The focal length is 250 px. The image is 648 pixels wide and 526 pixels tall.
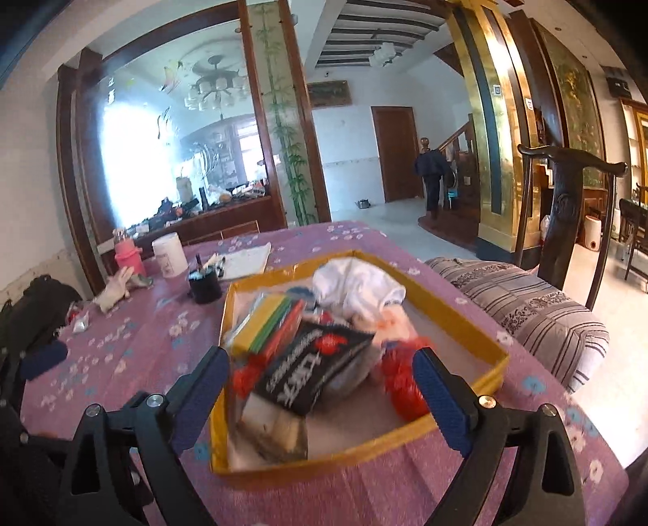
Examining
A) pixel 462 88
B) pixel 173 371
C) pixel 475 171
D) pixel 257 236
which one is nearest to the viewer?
pixel 173 371

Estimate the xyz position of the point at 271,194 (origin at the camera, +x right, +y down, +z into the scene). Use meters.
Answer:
(-0.262, -0.460, 1.269)

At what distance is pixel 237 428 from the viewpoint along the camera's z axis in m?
0.173

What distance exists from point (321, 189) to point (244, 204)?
450mm

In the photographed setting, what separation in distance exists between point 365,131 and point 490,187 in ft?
10.935

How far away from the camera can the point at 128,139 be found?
1.141 metres

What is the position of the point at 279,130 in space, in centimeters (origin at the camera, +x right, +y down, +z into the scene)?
(-23.4, -87.0, 125.6)

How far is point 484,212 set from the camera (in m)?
1.792

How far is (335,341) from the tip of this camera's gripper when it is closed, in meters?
0.068

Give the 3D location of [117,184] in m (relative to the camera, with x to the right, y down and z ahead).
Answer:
(-1.462, -0.685, 1.251)

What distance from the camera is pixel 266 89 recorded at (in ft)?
3.672

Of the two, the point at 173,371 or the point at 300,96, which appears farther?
the point at 300,96

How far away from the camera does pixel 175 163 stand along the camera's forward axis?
49.70 inches

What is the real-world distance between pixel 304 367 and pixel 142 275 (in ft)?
2.091

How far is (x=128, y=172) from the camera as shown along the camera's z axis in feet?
4.068

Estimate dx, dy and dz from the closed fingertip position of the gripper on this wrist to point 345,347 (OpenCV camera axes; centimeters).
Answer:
(1.9, 1.7, 5.9)

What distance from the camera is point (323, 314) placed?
25.3 centimetres

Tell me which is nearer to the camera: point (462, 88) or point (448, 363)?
point (448, 363)

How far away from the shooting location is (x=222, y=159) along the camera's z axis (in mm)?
1289

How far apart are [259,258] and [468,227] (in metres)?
2.583

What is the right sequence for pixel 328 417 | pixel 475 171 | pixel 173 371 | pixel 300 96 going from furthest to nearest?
1. pixel 475 171
2. pixel 300 96
3. pixel 173 371
4. pixel 328 417

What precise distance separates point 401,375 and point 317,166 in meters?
1.361

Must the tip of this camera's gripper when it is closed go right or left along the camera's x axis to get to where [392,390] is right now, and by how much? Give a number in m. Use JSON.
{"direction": "right", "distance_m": 0.053}

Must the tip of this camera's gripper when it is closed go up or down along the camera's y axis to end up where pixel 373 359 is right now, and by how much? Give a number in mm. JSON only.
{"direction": "down", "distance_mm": 28}

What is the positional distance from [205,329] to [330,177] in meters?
4.503

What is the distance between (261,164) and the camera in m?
1.303

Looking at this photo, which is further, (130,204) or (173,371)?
(130,204)
